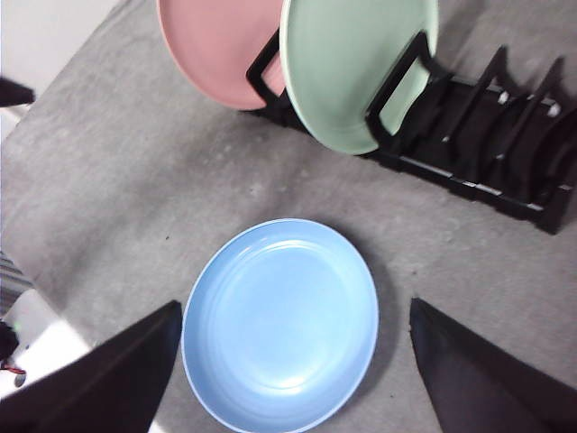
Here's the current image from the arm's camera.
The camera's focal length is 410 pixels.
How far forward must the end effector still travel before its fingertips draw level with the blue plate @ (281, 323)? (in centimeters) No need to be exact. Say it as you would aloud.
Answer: twenty-two centimetres
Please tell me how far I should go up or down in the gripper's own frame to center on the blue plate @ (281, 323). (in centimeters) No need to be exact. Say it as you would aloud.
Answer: down by sixteen centimetres
